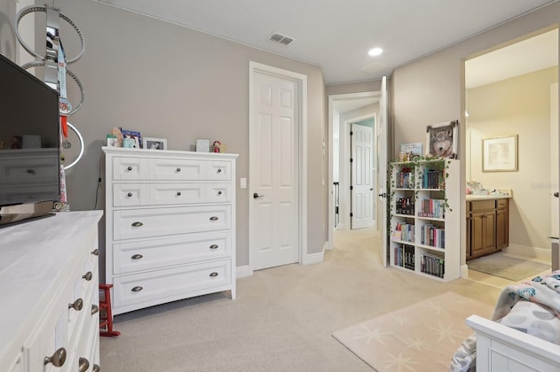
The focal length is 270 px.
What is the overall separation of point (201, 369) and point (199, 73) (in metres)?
2.67

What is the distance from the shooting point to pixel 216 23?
2.78 metres

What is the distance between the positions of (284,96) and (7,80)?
9.52 feet

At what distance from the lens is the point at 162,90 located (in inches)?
106

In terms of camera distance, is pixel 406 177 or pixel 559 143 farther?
pixel 406 177

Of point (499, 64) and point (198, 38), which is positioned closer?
point (198, 38)

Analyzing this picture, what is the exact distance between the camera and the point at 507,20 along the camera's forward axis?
2.78m

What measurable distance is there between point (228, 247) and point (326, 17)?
8.03 ft

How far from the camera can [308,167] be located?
3696 mm

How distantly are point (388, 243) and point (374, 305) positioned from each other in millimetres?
1460

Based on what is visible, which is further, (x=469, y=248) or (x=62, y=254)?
(x=469, y=248)

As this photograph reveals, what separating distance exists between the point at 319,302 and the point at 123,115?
249 cm

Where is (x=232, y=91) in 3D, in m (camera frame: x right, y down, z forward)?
(-0.54, -1.08, 3.09)

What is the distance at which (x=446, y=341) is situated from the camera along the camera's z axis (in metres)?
1.86

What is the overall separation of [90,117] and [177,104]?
2.51 ft

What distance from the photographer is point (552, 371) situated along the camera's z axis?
30.3 inches

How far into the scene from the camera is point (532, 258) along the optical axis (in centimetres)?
396

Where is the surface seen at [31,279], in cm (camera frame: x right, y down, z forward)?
(-46, 17, 50)

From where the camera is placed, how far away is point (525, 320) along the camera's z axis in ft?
2.94

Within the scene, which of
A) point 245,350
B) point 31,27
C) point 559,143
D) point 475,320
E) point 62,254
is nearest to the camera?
point 62,254

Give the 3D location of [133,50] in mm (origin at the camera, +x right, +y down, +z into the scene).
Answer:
(-1386, -1280, 2545)

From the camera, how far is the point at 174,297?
2247 millimetres

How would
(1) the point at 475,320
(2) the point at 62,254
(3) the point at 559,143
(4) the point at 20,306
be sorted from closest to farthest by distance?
(4) the point at 20,306, (2) the point at 62,254, (1) the point at 475,320, (3) the point at 559,143
